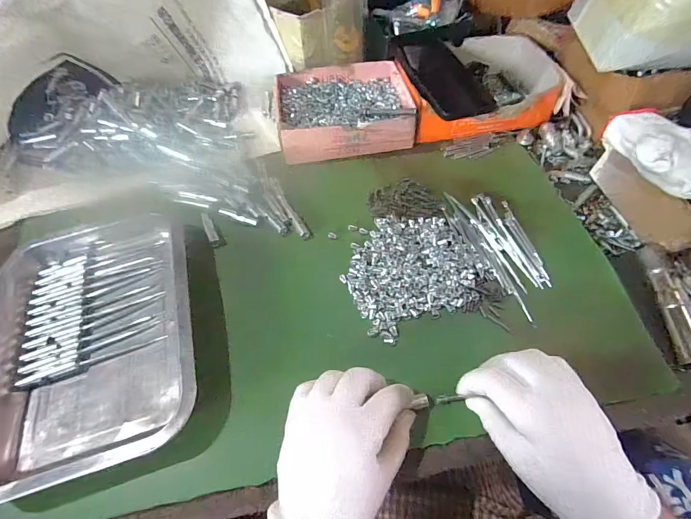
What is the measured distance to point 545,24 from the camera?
52.3cm

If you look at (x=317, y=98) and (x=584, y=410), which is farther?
(x=317, y=98)

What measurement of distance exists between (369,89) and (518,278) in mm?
340

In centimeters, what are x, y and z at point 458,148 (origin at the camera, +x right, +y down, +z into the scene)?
(15.2, -15.0, 49.3)

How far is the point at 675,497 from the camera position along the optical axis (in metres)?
0.435

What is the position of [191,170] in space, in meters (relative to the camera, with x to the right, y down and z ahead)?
(-0.200, -0.115, 0.478)

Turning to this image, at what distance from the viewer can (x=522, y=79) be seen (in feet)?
1.801

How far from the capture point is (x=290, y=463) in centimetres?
26.9

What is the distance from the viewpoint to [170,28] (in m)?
0.515

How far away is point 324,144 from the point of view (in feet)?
1.516

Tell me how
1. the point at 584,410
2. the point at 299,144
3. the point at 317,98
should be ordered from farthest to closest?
the point at 317,98 → the point at 299,144 → the point at 584,410

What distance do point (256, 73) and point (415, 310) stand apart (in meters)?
0.473

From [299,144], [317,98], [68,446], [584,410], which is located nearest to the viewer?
[584,410]

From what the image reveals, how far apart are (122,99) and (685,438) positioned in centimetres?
103.4

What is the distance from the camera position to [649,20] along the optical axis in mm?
350

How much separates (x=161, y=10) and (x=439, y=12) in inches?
15.18

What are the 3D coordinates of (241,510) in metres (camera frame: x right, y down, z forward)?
(-0.083, 0.200, 0.292)

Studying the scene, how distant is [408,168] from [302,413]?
329 mm

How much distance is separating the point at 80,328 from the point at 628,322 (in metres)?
0.527

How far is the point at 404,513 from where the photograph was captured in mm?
395

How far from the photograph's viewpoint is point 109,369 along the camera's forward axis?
1.136 feet

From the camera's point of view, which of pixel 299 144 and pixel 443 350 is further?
pixel 299 144

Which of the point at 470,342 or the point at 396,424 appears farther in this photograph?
the point at 470,342
